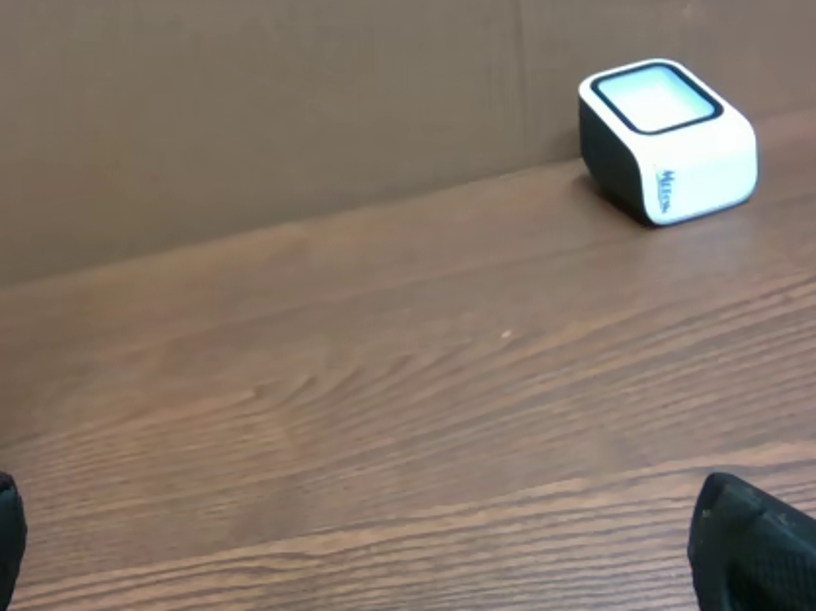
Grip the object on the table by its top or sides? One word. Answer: Sides
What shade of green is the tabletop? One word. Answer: Brown
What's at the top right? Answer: It's a boxy white and black device with a square window on top, probably a scanner.
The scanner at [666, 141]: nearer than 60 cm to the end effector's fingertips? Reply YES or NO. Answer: YES.
